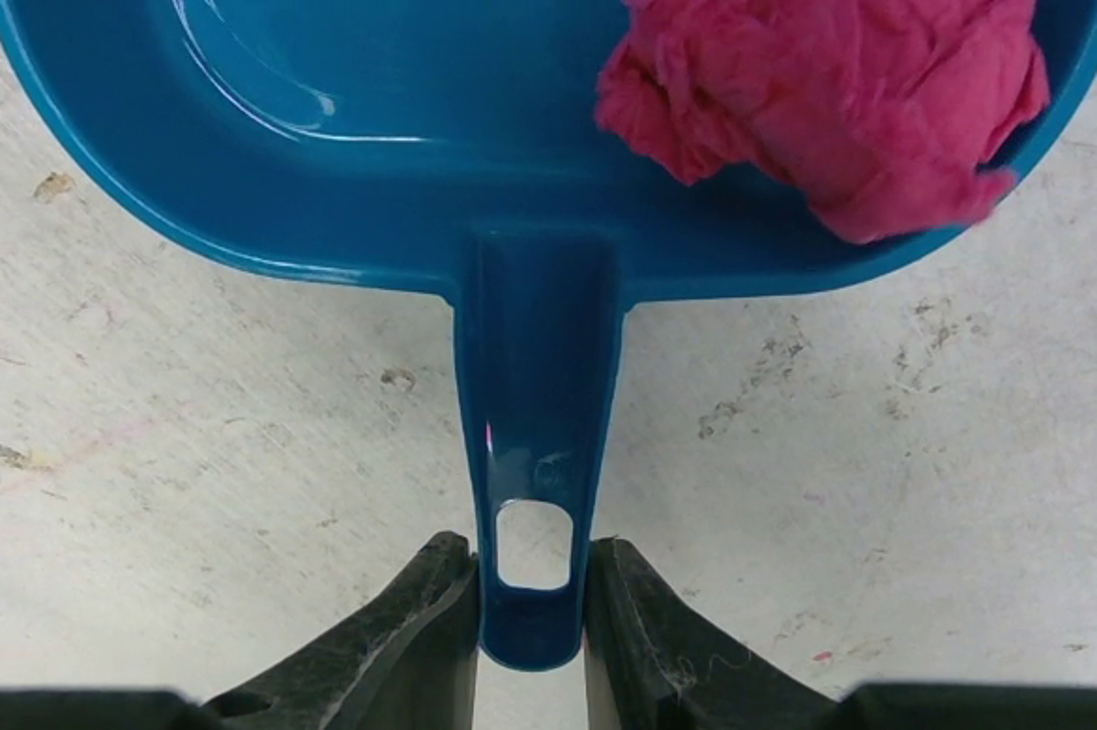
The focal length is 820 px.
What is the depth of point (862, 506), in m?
0.19
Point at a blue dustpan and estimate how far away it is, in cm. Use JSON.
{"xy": [351, 141], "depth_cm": 11.1}
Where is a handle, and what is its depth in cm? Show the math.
Pixel: (538, 317)
Edge pixels: (467, 449), (601, 449)
Size in pixels = 601 - 467 = 134 px
Real size ~ 1.9 cm
Distance = focal length * real size / size in pixels = 820 * 1.9 / 134 = 11.6 cm
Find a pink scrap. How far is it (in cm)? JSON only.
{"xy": [863, 94], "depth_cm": 7.8}
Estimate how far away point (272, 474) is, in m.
0.17
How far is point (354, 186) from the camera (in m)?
0.11
